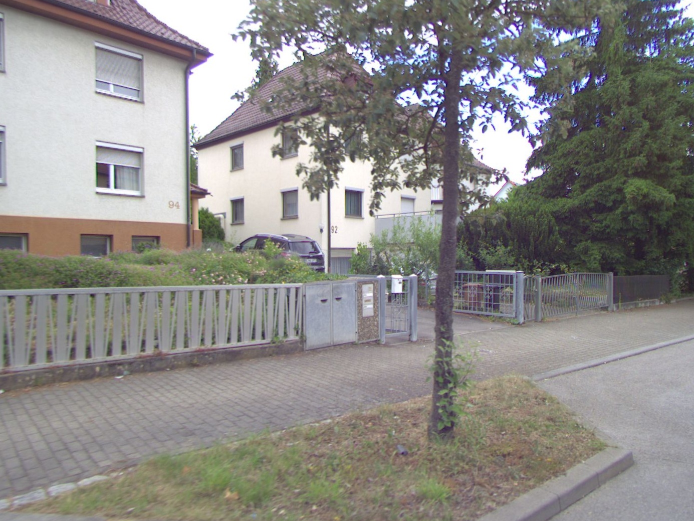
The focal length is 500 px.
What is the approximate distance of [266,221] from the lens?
24153 millimetres

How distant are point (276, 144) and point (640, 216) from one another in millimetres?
18526

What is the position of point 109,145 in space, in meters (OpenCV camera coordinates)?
(-7.25, -3.38, 15.10)

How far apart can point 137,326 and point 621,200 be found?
1957cm

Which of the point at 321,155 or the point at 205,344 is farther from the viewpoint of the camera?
the point at 205,344

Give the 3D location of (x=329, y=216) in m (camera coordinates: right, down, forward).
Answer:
(-0.77, -1.84, 21.65)

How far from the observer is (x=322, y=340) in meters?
8.06

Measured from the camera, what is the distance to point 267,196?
24.1 m

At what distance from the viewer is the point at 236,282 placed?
8.52 metres

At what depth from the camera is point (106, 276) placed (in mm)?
7898

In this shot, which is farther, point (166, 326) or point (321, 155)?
point (166, 326)

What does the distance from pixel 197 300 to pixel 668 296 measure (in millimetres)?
20407

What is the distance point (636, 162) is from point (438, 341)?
14.4 m

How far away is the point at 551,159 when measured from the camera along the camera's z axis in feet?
78.8

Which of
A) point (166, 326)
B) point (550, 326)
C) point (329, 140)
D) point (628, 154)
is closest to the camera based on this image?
point (329, 140)

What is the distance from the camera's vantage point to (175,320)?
645cm

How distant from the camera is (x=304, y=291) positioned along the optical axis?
782 centimetres

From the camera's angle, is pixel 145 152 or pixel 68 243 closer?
pixel 68 243

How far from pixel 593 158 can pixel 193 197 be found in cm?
1639

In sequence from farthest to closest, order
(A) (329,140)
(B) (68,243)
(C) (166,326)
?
(B) (68,243), (C) (166,326), (A) (329,140)

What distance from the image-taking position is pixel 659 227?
65.0ft

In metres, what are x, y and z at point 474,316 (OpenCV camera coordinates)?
(3.32, 1.40, 13.00)

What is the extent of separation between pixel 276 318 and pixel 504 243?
13750 mm
